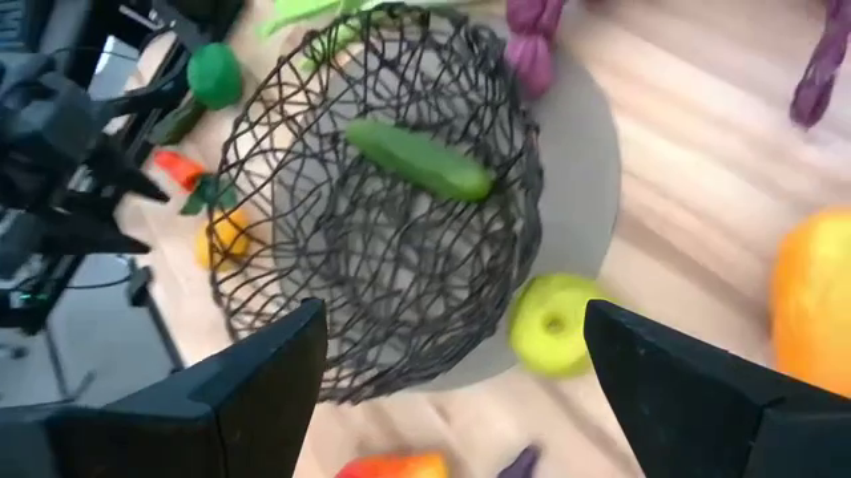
1. Taking image rows numbered from the bottom, is the row of the cucumber at pixel (430, 165) minus the row of the green apple at pixel (548, 311) negative or positive?
Positive
2. If you swept your eyes down from the top edge of the picture, which of the green apple at pixel (548, 311) or the cucumber at pixel (430, 165) would you come to first?
The cucumber
